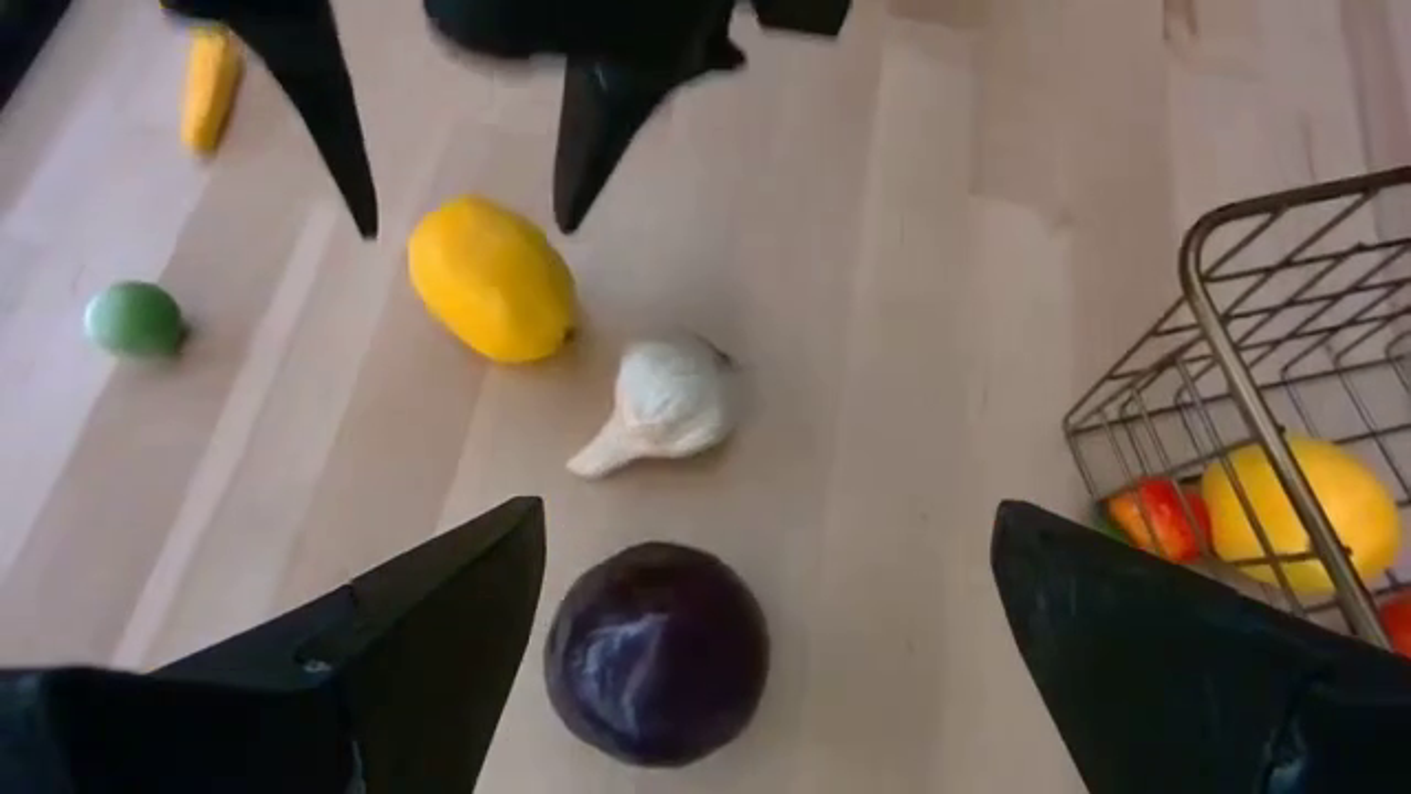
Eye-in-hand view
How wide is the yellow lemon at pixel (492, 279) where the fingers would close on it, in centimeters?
6.6 centimeters
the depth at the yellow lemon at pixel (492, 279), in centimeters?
24.6 centimeters
